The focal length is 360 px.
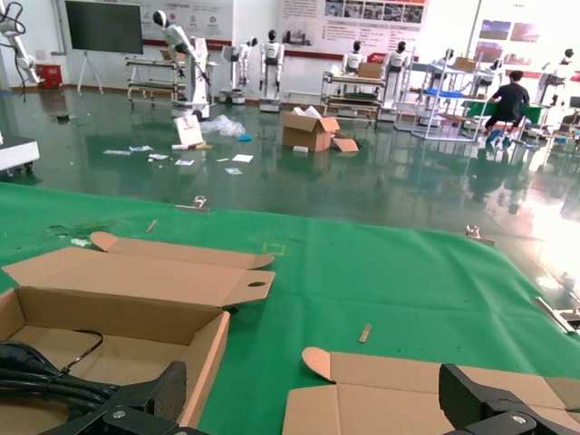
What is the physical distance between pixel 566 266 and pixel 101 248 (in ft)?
9.106

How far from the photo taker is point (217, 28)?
6.007m

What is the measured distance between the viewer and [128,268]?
0.495 meters

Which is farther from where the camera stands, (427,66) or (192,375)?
(427,66)

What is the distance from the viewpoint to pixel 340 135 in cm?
475.7

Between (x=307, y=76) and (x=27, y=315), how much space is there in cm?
618.5

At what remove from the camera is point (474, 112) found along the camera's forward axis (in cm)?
495.2

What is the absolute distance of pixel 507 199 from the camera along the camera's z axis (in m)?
3.453

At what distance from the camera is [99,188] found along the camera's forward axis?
2.836 metres

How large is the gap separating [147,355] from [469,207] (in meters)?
3.314

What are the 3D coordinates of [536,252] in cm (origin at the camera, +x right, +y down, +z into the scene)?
(173.7, 23.1, 249.1)

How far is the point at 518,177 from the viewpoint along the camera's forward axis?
4.101 m

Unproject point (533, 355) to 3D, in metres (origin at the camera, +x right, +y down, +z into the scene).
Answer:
(0.293, 0.165, 0.427)

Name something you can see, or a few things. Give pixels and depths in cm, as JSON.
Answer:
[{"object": "plain lid", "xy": [407, 399], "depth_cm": 35.0}, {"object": "holed box", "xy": [135, 282], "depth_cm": 44.2}]

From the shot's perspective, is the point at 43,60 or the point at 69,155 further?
the point at 43,60

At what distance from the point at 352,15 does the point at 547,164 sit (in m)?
3.625

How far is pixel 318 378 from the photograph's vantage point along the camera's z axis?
37.6cm

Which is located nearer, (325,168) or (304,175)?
(304,175)
